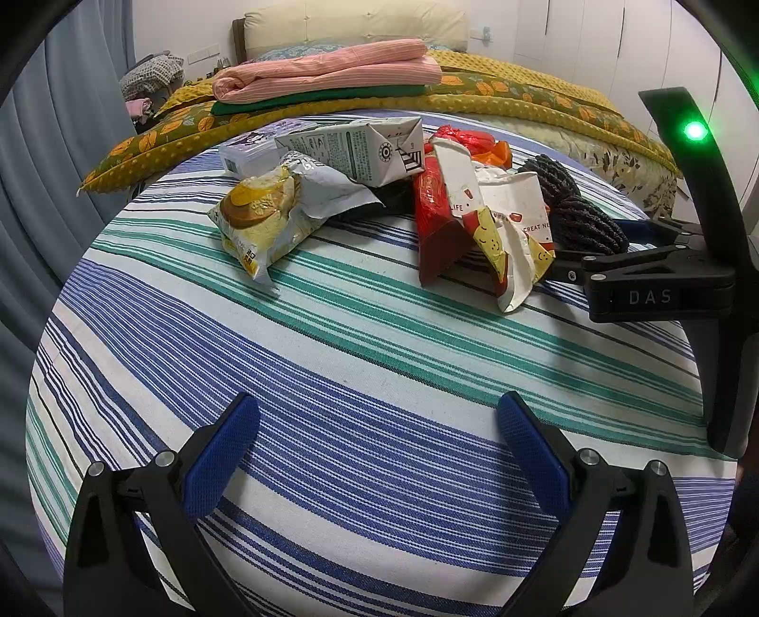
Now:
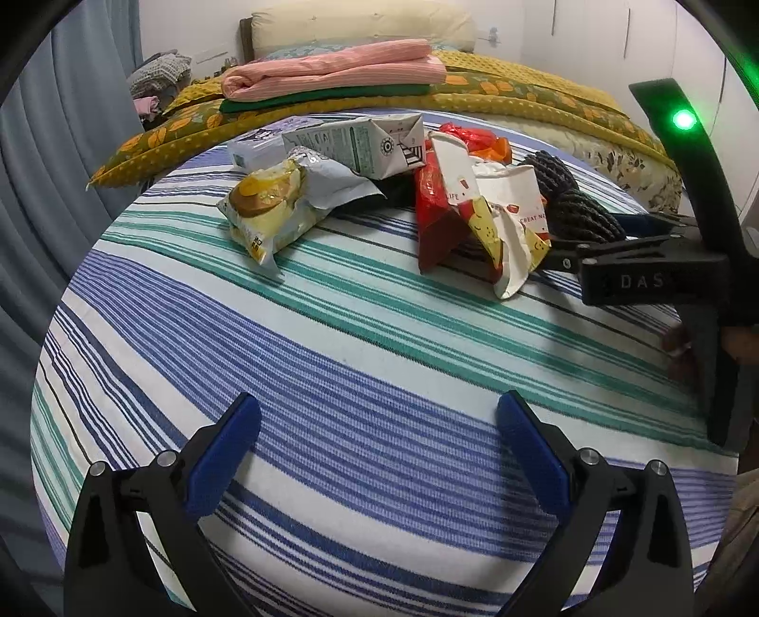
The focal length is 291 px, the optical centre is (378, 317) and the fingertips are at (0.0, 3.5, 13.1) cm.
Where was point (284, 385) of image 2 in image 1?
[282, 408]
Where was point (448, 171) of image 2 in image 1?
[451, 181]
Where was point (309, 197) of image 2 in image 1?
[303, 206]
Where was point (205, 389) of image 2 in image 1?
[199, 411]
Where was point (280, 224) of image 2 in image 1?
[274, 235]
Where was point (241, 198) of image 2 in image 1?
[233, 208]
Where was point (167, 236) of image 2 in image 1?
[158, 246]
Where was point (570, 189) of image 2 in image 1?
[573, 195]
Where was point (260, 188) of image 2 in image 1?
[252, 197]
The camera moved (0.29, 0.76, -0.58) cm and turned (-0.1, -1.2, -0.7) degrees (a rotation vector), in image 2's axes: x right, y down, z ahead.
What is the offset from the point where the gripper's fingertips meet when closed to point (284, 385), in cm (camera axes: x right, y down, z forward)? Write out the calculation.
Same point in image 1: (282, 408)
Lens distortion: too large to triangulate
Depth by eye ≈ 11.9 cm
Right of the camera ≈ -4.1 cm
Down from the camera ≈ 3.0 cm
Offset = (right, down, depth) - fingertips = (-4.1, 3.0, 11.9) - (0.0, 3.5, 13.1) = (-4.1, -0.5, -1.2) cm
Would closing now pinch that exact spot? maybe
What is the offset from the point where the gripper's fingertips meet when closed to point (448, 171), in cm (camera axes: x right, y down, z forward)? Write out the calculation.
Same point in image 1: (451, 181)
Lens distortion: noticeable, but triangulation still works here
Corrected for the turn = (451, 181) rotated by (0.1, 1.2, 0.7) degrees = (459, 181)
Disparity in x = 459 - 448 = 11 px
Pixels from centre = 459 - 378 = 81 px
Depth = (focal length * move right - pixels from centre * move ahead) / disparity = (291 * 0.29 - 81 * (-0.58)) / 11 = (84.39 - (-46.98)) / 11 = 131.37 / 11 = 11.9 cm
Right of the camera ≈ 3.2 cm
Down from the camera ≈ -6.7 cm
Offset = (right, down, depth) - fingertips = (3.2, -6.7, 11.9) - (0.0, 3.5, 13.1) = (3.2, -10.2, -1.2) cm
Would closing now pinch that exact spot? no
